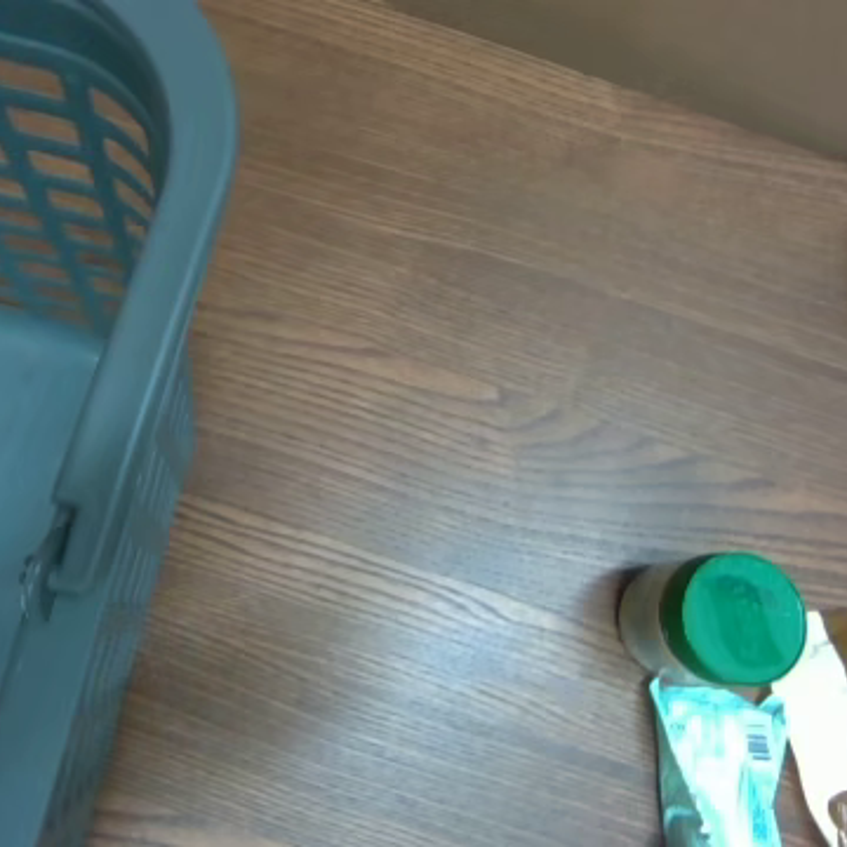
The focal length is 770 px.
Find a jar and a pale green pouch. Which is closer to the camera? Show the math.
Jar: pixel (711, 610), depth ~ 37.5 cm
Pale green pouch: pixel (721, 732), depth ~ 42.1 cm
Depths: 37.5 < 42.1
Closer: jar
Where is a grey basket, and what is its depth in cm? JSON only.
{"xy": [1, 274], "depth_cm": 39.1}
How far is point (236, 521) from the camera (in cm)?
44.6
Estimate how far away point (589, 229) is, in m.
0.52
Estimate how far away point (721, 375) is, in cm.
50.3
